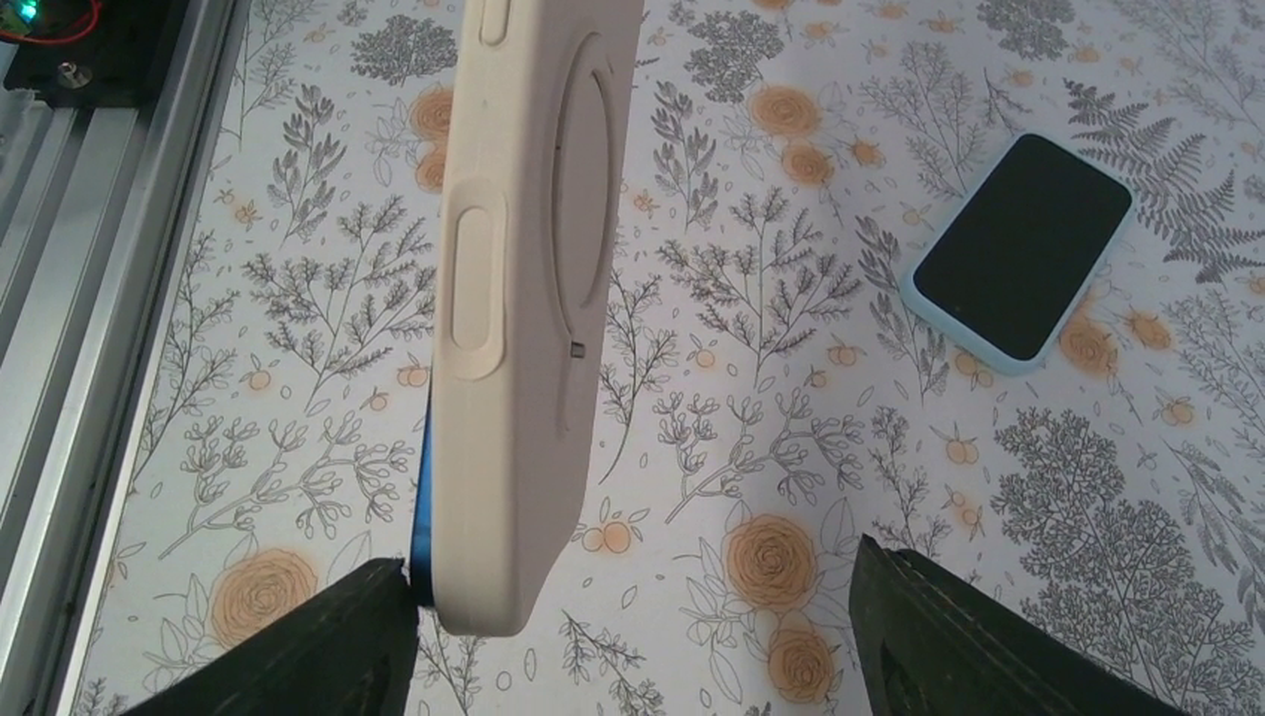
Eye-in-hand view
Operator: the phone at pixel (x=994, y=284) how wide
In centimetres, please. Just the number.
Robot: 7.5
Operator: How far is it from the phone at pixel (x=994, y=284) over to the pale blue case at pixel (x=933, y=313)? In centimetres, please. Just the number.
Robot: 3.7
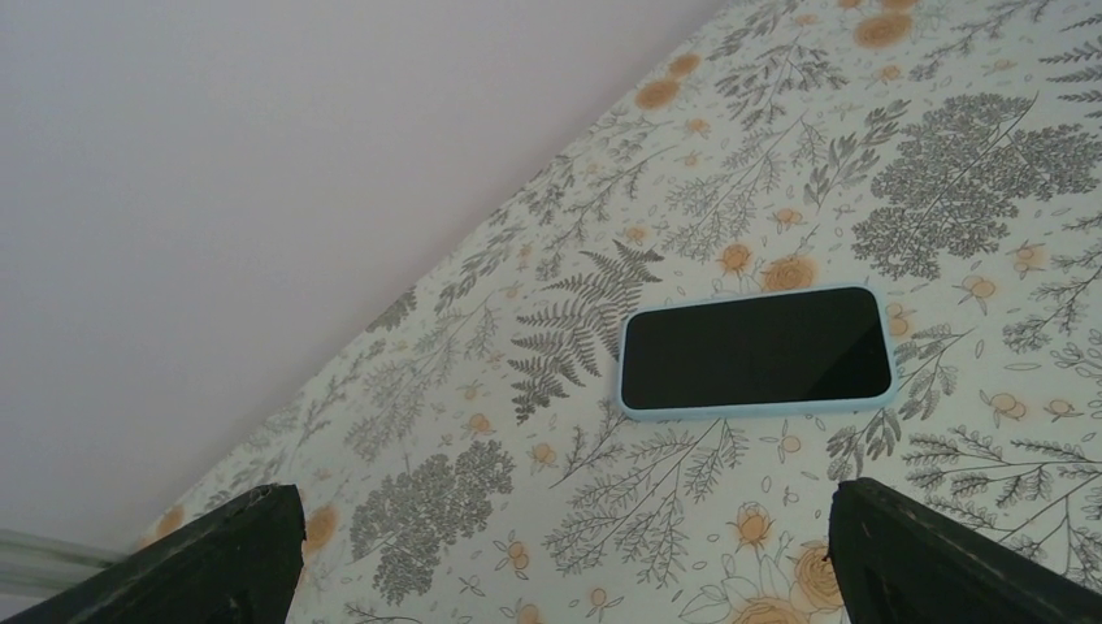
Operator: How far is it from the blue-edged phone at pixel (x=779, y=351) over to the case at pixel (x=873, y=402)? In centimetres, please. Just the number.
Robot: 5.4
